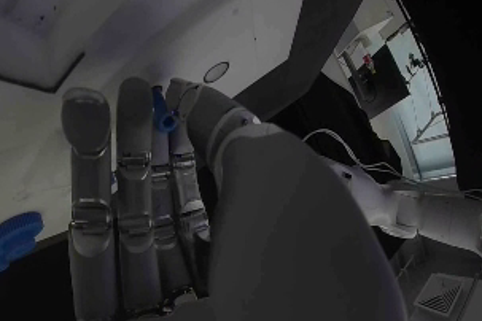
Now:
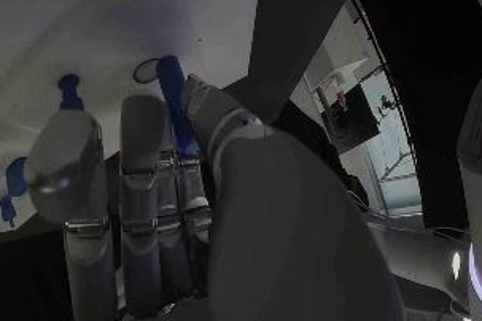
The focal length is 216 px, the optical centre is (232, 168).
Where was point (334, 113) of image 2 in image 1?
[362, 77]
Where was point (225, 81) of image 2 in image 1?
[269, 67]
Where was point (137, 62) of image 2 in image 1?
[208, 66]
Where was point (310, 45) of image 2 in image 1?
[343, 24]
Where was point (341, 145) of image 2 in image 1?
[370, 109]
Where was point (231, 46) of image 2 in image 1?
[279, 39]
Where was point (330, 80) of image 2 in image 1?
[355, 43]
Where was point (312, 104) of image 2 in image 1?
[339, 70]
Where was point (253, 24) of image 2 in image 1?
[298, 18]
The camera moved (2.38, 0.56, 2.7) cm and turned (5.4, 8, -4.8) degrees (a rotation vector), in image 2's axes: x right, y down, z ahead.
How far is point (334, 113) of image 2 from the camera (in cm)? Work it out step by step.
Same point in image 1: (362, 77)
Lens distortion: too large to triangulate
Depth: about 161.7 cm
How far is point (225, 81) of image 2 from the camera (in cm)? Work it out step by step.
Same point in image 1: (269, 67)
Lens distortion: too large to triangulate
Depth: about 21.5 cm
